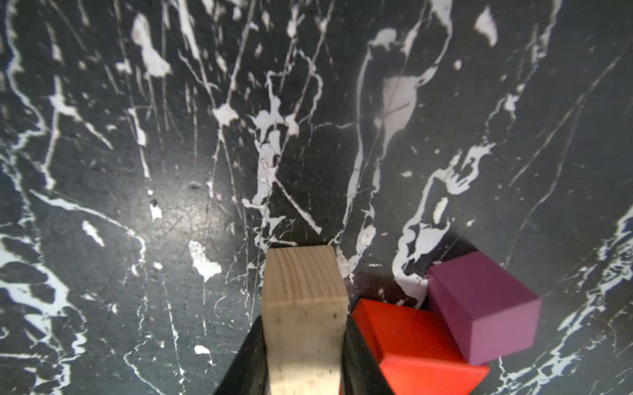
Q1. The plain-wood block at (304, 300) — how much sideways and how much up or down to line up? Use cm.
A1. 0.6 left, 2.8 up

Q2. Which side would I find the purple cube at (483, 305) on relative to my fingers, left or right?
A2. right

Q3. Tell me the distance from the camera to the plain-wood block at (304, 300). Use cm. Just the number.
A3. 7.3

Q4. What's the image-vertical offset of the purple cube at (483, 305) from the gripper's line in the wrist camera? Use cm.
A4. 1.2 up

